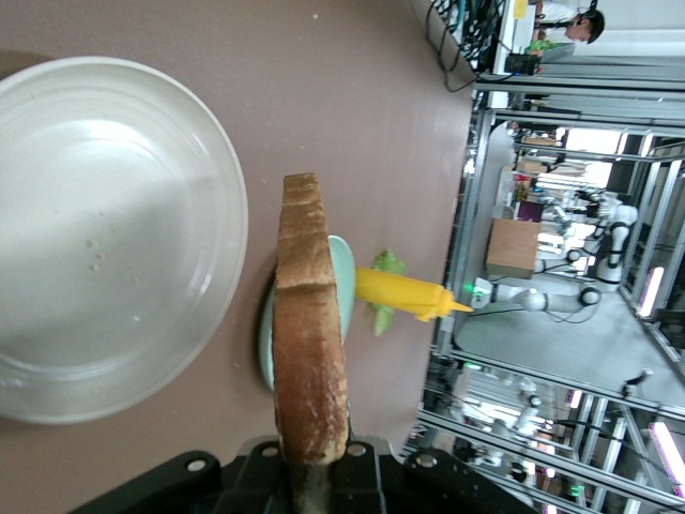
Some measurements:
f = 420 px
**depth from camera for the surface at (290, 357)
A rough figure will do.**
roughly 10 cm

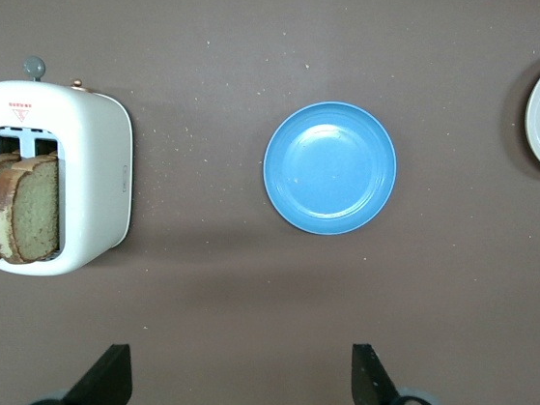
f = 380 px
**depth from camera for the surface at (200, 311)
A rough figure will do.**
roughly 61 cm

